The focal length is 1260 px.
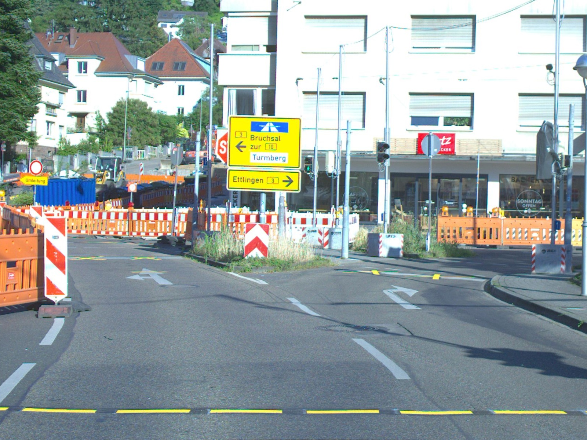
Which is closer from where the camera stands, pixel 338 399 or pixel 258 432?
pixel 258 432

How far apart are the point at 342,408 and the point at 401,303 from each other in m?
10.1

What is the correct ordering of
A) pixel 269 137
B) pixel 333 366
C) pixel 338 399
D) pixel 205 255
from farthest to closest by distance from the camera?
pixel 205 255, pixel 269 137, pixel 333 366, pixel 338 399

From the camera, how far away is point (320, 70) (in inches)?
1952

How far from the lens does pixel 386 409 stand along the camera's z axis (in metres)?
9.34

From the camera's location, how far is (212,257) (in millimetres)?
29960

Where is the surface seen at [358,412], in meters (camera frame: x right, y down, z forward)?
(0.47, 1.39, 9.14)

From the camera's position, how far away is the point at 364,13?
49.2 m

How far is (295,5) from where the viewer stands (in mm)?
49731

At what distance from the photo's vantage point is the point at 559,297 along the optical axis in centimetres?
1928

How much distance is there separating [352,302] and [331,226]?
23.1 metres

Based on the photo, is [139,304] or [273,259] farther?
[273,259]

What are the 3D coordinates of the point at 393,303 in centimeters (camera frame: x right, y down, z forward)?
(154, 127, 1931)

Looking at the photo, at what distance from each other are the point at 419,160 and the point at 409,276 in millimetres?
22345

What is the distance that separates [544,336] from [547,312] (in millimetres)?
3313

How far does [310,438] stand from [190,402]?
5.10 ft

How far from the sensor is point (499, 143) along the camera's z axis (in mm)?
46870

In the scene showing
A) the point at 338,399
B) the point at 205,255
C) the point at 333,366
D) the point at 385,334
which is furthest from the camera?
the point at 205,255

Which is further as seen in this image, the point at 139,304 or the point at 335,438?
the point at 139,304

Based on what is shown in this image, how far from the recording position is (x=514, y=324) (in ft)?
52.5

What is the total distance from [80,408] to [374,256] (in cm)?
2351

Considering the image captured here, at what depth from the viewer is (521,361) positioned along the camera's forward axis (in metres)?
12.2

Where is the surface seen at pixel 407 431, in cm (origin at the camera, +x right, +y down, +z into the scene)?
(76, 140, 838)
